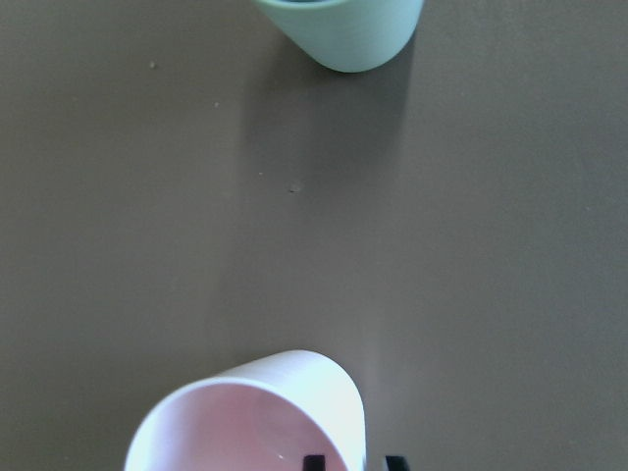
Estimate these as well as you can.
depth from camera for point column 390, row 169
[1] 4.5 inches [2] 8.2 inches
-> 2
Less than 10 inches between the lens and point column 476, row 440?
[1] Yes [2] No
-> 1
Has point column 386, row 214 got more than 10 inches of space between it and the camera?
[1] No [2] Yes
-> 1
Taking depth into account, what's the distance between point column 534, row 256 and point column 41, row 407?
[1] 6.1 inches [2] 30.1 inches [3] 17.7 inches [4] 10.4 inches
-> 4
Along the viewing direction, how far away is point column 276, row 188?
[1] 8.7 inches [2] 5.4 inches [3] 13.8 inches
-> 1
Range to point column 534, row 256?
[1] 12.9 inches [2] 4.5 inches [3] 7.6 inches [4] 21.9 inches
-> 3
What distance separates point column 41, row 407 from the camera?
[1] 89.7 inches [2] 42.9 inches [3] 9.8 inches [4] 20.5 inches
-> 3
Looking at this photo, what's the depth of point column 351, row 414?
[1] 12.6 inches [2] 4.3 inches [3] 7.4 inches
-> 3
